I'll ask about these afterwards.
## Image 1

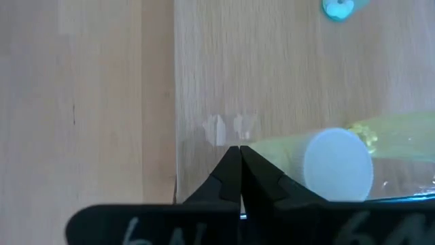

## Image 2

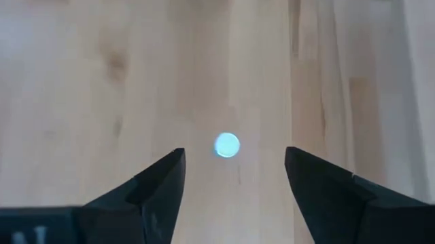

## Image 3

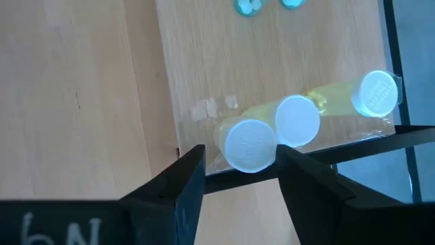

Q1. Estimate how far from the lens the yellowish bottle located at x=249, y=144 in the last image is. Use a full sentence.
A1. The depth at the yellowish bottle located at x=249, y=144 in the last image is 0.109 m.

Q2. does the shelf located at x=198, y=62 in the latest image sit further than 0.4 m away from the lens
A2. nope

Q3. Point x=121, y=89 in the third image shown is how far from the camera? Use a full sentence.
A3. The distance between the lens and point x=121, y=89 in the third image shown is 0.292 m.

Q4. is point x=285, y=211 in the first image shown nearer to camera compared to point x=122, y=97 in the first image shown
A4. yep

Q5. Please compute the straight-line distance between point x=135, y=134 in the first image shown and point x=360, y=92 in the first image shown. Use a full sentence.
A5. Going straight from point x=135, y=134 in the first image shown to point x=360, y=92 in the first image shown covers 0.225 m.

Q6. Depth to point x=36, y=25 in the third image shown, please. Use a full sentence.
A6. Along the camera's viewing axis, point x=36, y=25 in the third image shown is 0.271 m out.

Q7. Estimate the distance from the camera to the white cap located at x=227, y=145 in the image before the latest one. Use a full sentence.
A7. In camera coordinates, the white cap located at x=227, y=145 in the image before the latest one has a depth of 0.239 m.

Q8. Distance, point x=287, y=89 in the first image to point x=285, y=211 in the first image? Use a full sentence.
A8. The real-world distance between point x=287, y=89 in the first image and point x=285, y=211 in the first image is approximately 0.096 m.

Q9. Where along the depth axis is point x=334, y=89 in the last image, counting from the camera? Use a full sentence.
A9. The depth of point x=334, y=89 in the last image is 0.152 m.

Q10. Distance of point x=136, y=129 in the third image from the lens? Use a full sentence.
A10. The distance between the lens and point x=136, y=129 in the third image is 0.296 m.

